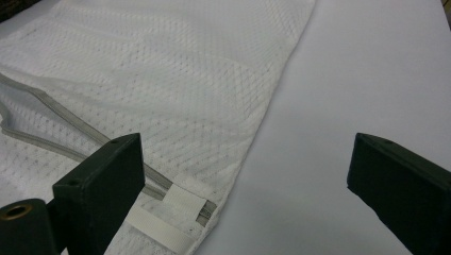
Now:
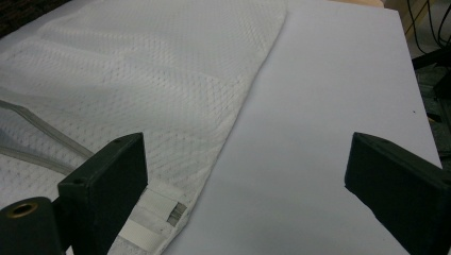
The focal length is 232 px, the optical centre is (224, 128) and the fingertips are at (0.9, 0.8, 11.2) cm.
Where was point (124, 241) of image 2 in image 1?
[152, 241]
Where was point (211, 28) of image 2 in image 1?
[235, 10]
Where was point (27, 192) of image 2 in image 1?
[45, 181]
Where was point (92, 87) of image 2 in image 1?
[110, 71]
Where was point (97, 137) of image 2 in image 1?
[118, 125]
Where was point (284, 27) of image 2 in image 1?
[314, 12]
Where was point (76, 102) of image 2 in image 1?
[94, 86]
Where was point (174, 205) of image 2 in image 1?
[203, 203]
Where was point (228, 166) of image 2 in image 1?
[259, 162]
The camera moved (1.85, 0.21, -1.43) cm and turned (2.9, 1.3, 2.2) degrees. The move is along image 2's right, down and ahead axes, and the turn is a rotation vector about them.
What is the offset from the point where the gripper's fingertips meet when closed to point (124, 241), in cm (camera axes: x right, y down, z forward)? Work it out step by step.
Same point in image 1: (152, 241)
Lens distortion: small
With the camera's turn undone = (152, 241) rotated by (-2.9, -1.3, -2.2) degrees = (149, 260)
Disparity in x = 149 − 124 = 25 px
Pixels from centre = 149 − 224 = -75 px
Depth = (focal length × move right − pixels from centre × move ahead) / disparity = (232 × 1.85 − (-75) × (-1.43)) / 25 = (429.2 − 107.25) / 25 = 321.95 / 25 = 12.9 cm
Right of the camera = (x − centre x) × depth / focal length = (124 − 224) × 12.9 / 232 = -5.6 cm
Down from the camera = (y − centre y) × depth / focal length = (241 − 128) × 12.9 / 232 = 6.3 cm
From the fingertips = (right, down, depth) − fingertips = (-5.6, 6.3, 12.9) − (0.9, 0.8, 11.2) = (-6.5, 5.5, 1.7) cm
Is that point where the fingertips would close? no
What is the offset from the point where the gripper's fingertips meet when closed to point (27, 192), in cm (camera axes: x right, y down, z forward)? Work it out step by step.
Same point in image 1: (45, 181)
Lens distortion: small, but there's too little parallax to triangulate reliably
Depth ≈ 15.7 cm
Right of the camera ≈ -13.5 cm
Down from the camera ≈ 4.4 cm
From the fingertips = (right, down, depth) − fingertips = (-13.5, 4.4, 15.7) − (0.9, 0.8, 11.2) = (-14.4, 3.6, 4.5) cm
Is that point where the fingertips would close? no
